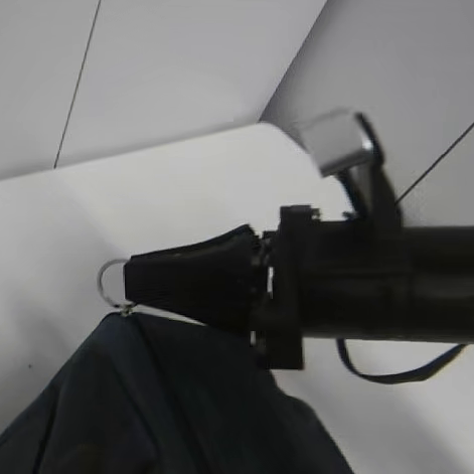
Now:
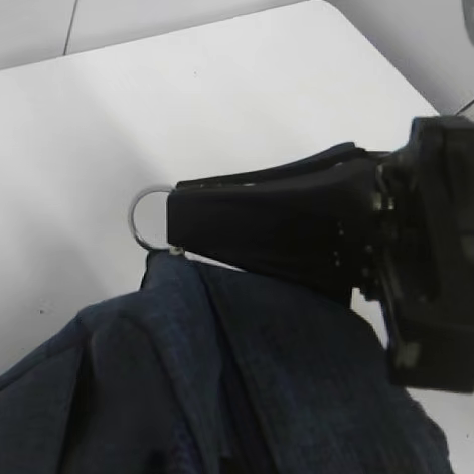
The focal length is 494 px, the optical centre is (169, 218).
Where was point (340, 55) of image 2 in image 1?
[285, 165]
